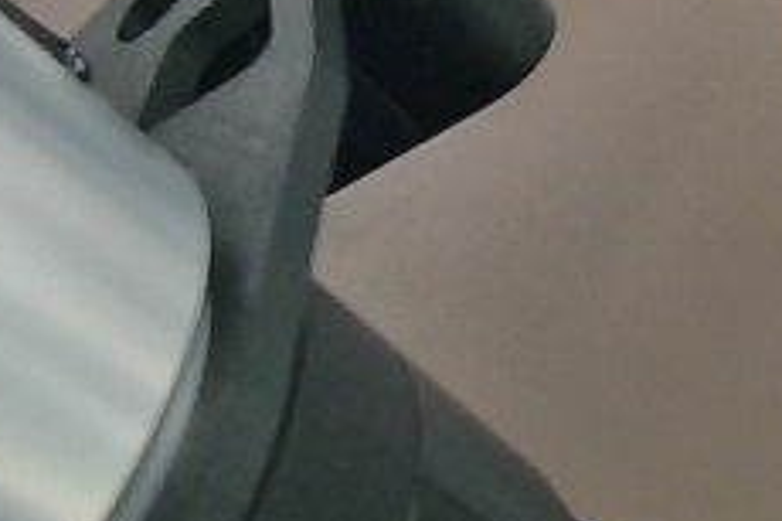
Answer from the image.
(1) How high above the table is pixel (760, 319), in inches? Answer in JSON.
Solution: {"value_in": 0.0}
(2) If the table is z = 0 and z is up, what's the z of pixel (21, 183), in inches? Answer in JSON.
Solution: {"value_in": 16.6}
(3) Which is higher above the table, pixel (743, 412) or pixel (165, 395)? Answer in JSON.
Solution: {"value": "pixel (165, 395)"}
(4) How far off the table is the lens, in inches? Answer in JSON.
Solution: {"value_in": 20.4}
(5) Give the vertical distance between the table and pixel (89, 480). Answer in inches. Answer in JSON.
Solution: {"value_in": 15.8}
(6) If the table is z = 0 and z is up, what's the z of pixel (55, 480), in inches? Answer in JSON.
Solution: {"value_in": 15.9}
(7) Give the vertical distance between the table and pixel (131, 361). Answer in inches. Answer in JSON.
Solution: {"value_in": 16.0}
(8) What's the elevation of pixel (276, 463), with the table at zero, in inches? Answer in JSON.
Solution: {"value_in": 15.2}
